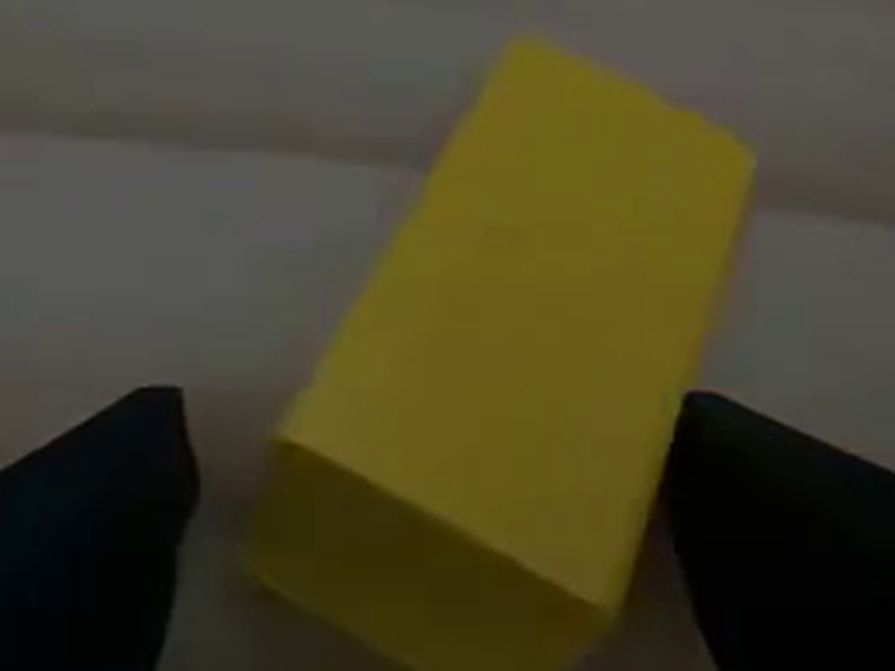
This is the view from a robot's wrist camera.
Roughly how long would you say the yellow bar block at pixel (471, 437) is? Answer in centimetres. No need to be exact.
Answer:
About 6cm
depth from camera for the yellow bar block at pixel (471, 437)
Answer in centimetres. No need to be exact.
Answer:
About 9cm
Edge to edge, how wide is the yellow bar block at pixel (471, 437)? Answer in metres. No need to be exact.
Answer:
About 0.03m
